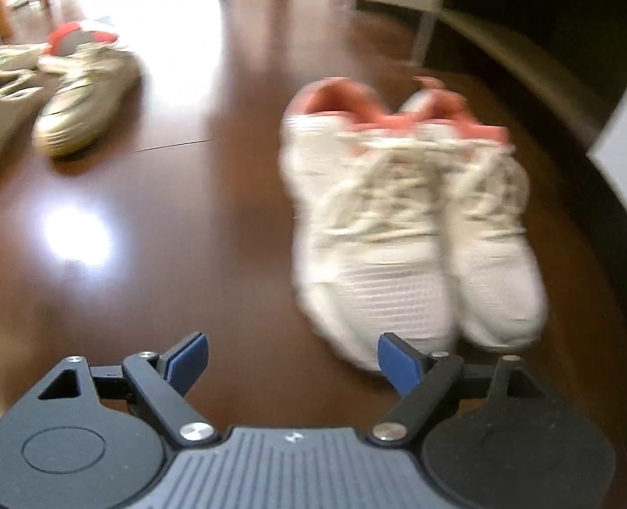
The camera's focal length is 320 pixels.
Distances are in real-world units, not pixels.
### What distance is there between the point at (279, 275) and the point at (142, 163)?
Approx. 199 mm.

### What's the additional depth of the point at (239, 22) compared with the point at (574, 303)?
Approx. 273 mm.

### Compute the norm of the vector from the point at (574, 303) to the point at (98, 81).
Approx. 635 mm.

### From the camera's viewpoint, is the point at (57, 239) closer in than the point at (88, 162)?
Yes.

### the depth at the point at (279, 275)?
Approx. 262 mm.

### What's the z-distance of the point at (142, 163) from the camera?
Approx. 309 mm.

